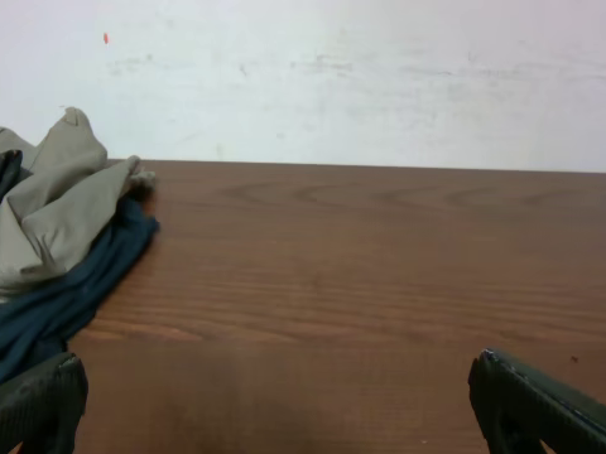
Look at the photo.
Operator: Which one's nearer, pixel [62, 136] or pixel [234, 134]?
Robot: Comparing pixel [62, 136] and pixel [234, 134], the smaller distance from the camera belongs to pixel [62, 136].
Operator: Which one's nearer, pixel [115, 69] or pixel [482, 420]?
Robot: Comparing pixel [115, 69] and pixel [482, 420], the smaller distance from the camera belongs to pixel [482, 420].
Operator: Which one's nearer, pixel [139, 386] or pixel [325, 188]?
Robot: Comparing pixel [139, 386] and pixel [325, 188], the smaller distance from the camera belongs to pixel [139, 386].
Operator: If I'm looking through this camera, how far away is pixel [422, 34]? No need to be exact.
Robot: The estimated depth of pixel [422, 34] from the camera is 21 inches.
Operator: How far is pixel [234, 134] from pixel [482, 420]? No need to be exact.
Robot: A string stretched from pixel [234, 134] to pixel [482, 420] would measure 21 inches.
